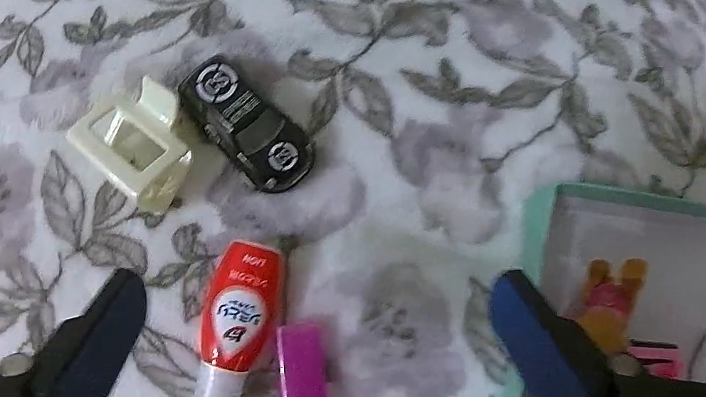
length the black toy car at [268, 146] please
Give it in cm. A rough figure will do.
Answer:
7 cm.
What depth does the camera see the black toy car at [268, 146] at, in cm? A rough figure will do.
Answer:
19 cm.
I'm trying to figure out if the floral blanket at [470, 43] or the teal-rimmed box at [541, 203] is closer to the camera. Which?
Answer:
The teal-rimmed box.
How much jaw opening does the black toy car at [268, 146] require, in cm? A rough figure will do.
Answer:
3 cm.
